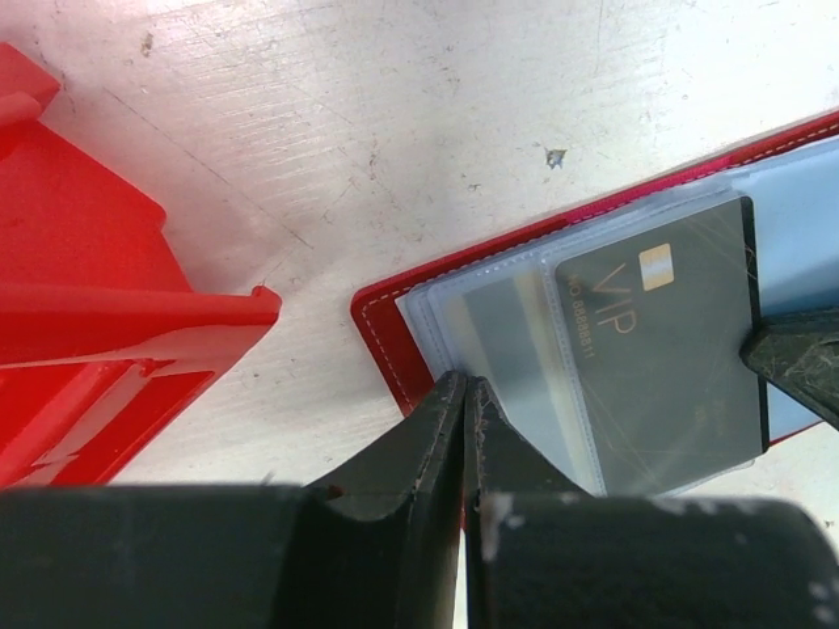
[request] If the left side of the image is trimmed away right up to the gripper, is the grey credit card at pixel [666, 354] removed?
[1] no
[2] yes
[reply] [1] no
[request] The grey credit card at pixel [666, 354] would fall on which page of a book spread, left or right, if the image is printed as-is?
[1] right
[2] left
[reply] [1] right
